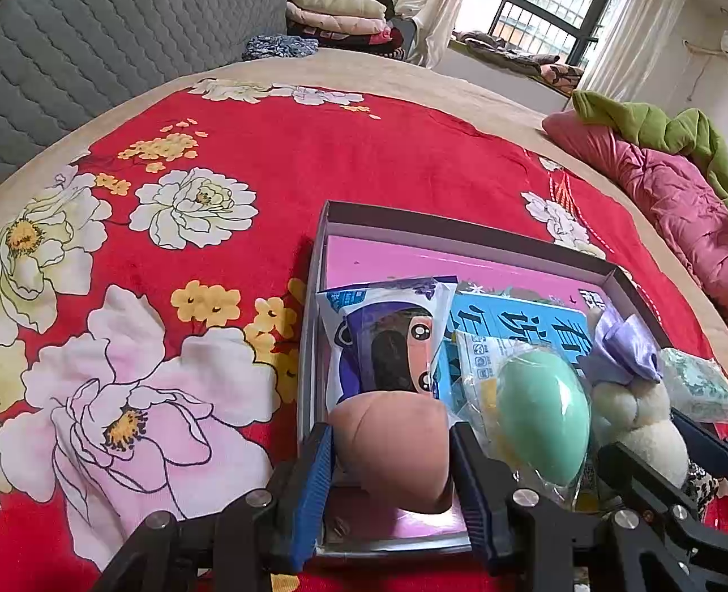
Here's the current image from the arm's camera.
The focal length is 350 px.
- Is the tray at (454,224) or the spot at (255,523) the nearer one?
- The spot at (255,523)
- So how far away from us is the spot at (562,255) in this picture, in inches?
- 11.6 inches
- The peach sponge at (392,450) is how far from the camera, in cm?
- 9.5 centimeters
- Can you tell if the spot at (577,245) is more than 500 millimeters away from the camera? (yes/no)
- No
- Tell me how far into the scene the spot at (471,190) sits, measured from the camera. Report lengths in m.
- 0.384 meters
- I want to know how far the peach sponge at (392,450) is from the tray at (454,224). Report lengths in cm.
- 21.6 centimeters
